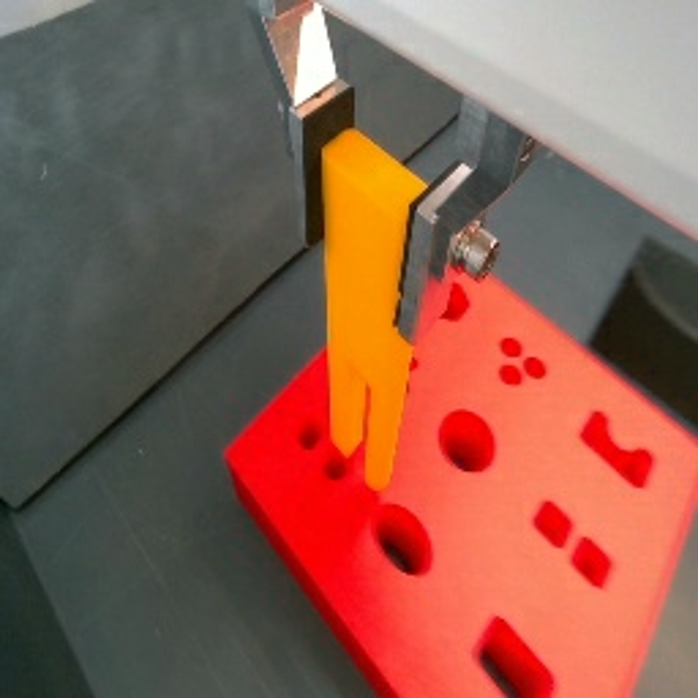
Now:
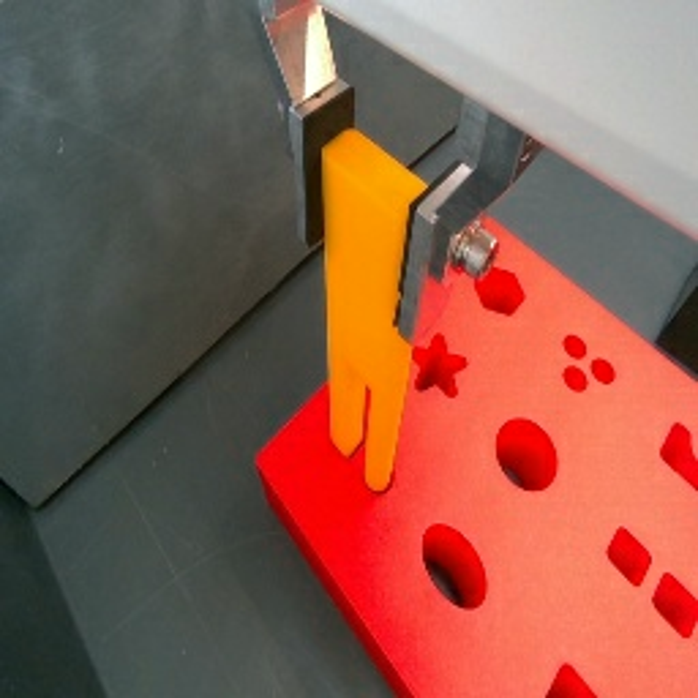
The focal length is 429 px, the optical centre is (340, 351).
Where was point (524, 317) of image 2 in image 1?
[469, 323]
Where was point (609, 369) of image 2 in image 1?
[540, 366]
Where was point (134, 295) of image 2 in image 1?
[112, 309]
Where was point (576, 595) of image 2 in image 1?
[508, 559]
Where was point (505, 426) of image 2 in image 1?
[450, 417]
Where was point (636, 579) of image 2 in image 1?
[558, 542]
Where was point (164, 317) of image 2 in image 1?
[140, 329]
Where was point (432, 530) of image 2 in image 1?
[385, 510]
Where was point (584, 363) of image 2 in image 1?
[519, 361]
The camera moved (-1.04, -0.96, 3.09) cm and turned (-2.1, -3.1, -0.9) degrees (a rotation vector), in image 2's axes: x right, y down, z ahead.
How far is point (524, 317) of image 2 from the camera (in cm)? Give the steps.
Same point in image 1: (469, 323)
Lens distortion: small, but non-square pixels can throw off triangulation
Depth ≈ 29.5 cm
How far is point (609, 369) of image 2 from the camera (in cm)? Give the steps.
Same point in image 1: (540, 366)
Lens distortion: small
Corrected for the turn = (540, 366) rotated by (2.1, 3.1, 0.9) degrees = (569, 354)
Disparity in x = 569 - 609 = -40 px
Pixels from centre = 569 - 340 = 229 px
Depth = (focal length · move right - pixels from centre · move ahead) / disparity = (429 · (-1.04) - 229 · 3.09) / (-40) = (-446.16 - 707.61) / (-40) = -1153.77 / (-40) = 28.8 cm
